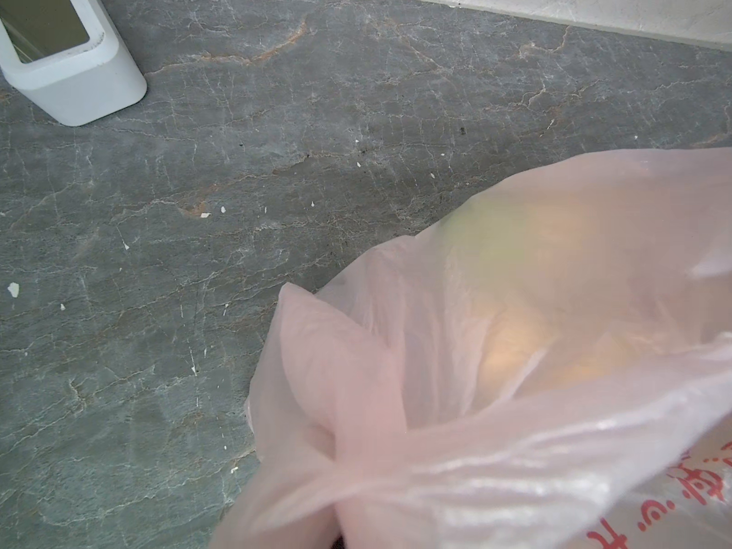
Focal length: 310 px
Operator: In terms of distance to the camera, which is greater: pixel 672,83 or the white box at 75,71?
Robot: Pixel 672,83 lies farther out.
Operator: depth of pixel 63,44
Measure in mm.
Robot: Roughly 223mm.
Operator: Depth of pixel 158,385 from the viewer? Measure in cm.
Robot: Close to 22.1cm.
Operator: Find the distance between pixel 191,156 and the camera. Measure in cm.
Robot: 26.6cm or so.
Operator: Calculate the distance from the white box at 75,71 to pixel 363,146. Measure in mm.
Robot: It's about 220mm.
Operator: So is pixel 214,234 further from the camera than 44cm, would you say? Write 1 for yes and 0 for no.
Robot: 0
